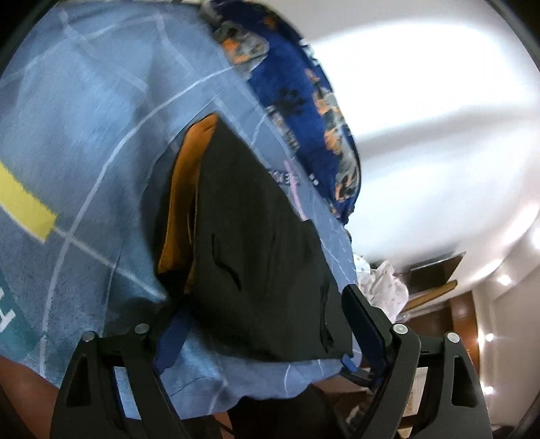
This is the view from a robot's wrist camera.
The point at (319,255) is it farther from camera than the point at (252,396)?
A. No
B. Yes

B.

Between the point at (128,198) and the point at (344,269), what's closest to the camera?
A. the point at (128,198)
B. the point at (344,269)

A.

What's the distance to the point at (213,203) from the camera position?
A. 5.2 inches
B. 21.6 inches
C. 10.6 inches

A.

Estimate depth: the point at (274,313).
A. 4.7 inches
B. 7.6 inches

B.

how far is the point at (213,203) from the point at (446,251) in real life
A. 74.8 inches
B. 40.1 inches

A.

